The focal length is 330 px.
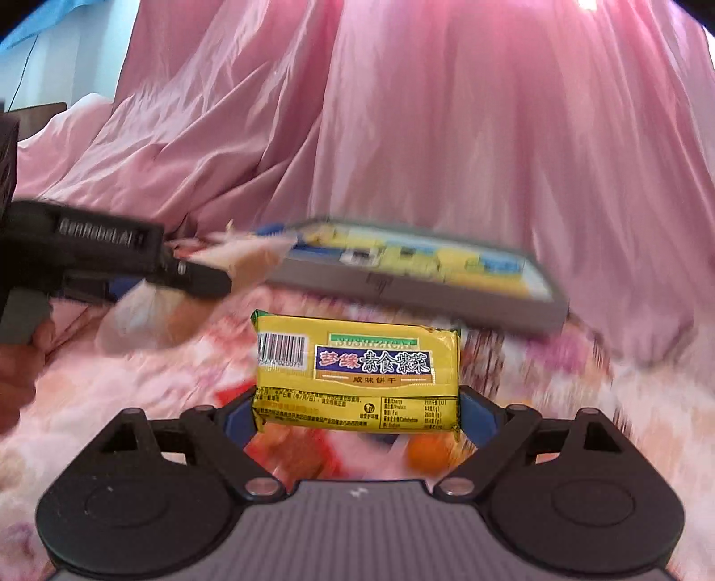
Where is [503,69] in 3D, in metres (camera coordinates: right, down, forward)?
(0.237, -0.399, 0.403)

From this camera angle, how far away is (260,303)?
1.126ft

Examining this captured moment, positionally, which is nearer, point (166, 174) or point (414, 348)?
point (414, 348)

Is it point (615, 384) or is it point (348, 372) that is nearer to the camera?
point (348, 372)

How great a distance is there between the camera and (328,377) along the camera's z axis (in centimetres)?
12.1

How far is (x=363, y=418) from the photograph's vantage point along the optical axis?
0.12 m

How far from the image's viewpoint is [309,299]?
0.33 metres

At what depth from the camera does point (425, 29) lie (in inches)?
14.38

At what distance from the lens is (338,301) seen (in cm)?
32.7

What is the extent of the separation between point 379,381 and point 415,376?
0.01 m

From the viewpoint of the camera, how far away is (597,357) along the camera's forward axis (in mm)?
282

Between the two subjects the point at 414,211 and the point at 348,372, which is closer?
the point at 348,372

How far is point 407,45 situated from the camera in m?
0.37

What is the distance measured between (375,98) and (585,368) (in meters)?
0.45

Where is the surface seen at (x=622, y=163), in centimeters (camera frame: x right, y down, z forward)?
(41.1, -23.0, 35.8)

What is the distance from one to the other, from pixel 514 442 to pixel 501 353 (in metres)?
0.24

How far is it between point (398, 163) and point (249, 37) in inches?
16.51
